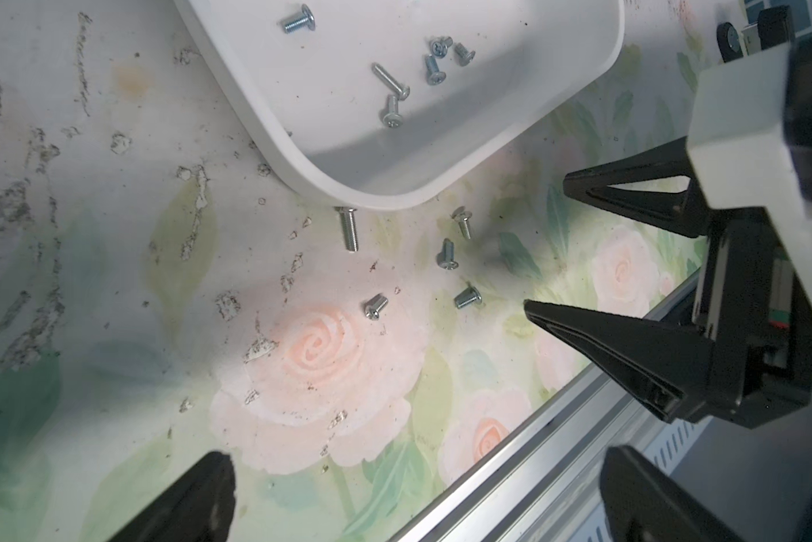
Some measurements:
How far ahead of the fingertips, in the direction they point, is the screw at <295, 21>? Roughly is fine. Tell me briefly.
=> 16 centimeters from the fingertips.
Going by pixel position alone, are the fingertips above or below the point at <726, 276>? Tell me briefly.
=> In the image, the fingertips are below the point at <726, 276>.
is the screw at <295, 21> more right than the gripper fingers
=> no
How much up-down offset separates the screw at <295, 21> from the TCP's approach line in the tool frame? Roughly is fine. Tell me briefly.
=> Shift 9 centimeters up to line up.
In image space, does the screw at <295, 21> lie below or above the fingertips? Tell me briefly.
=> In the image, the screw at <295, 21> is above the fingertips.
